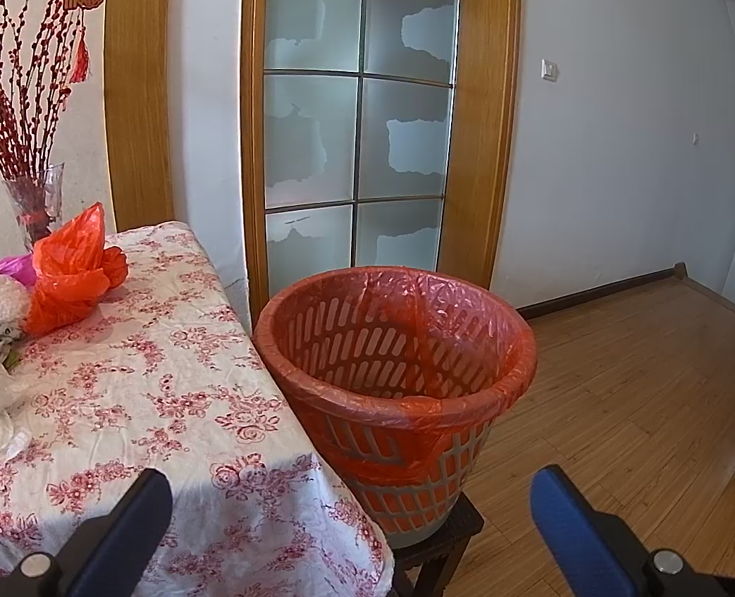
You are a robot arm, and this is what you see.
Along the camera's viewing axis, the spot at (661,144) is 2.25 m out.
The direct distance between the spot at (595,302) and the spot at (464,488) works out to 1.82 m.
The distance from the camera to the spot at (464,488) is 1.13 m.
